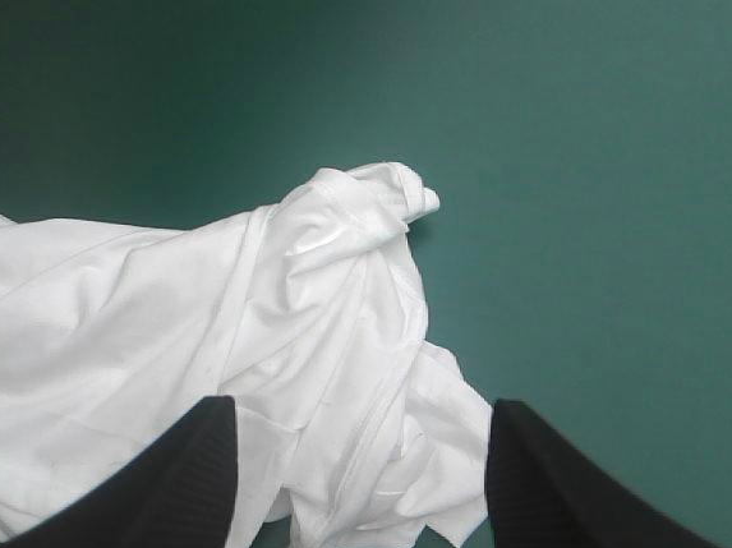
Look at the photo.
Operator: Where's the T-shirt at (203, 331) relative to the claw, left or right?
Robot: left
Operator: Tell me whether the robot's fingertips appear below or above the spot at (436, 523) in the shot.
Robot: above
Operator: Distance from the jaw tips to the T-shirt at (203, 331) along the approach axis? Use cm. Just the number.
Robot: 23.9
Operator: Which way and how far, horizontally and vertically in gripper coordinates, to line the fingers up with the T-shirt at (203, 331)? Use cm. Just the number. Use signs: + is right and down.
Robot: -9.3, 9.2
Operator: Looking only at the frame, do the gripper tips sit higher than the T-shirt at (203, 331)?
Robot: no
